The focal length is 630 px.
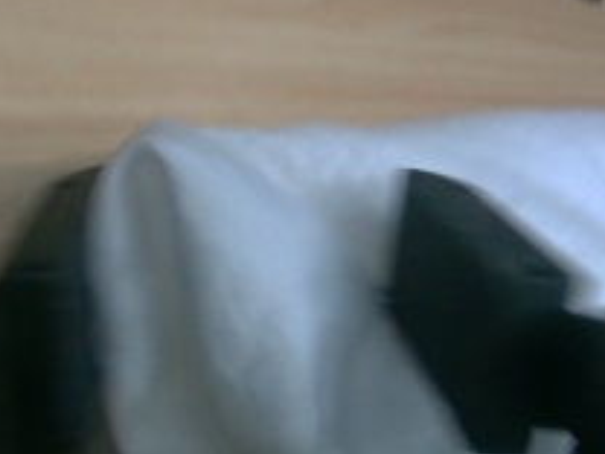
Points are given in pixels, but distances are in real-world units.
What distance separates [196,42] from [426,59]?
91 mm

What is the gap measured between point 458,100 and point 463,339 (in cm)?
14.8

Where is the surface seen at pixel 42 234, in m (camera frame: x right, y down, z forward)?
(-0.035, 0.001, 0.082)

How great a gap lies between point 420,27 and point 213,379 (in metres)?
0.174

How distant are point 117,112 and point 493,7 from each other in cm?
18.8

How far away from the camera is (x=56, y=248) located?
7.9cm

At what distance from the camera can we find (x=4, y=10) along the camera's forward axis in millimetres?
139

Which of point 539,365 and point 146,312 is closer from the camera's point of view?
point 539,365

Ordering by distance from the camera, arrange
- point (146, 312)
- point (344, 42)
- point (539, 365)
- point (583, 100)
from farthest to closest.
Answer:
1. point (583, 100)
2. point (344, 42)
3. point (146, 312)
4. point (539, 365)

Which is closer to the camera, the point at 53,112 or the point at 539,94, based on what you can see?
the point at 53,112

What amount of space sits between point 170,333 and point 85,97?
65mm

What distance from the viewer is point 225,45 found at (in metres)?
0.175

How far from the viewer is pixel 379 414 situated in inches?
4.63

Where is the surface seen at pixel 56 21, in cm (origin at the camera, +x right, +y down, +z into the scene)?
(-6.0, -5.0, 14.6)

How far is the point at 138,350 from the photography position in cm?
10.1

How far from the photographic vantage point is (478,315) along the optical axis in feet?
0.282

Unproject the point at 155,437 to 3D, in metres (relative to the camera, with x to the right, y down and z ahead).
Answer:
(-0.022, 0.032, 0.094)

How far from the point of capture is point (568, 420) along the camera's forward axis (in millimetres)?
78

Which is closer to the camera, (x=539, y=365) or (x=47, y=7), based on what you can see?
(x=539, y=365)

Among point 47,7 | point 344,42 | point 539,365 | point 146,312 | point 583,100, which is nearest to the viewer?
point 539,365

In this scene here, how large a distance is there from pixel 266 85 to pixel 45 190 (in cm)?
7.8

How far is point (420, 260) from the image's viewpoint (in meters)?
0.101

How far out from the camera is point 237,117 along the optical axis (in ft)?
0.536
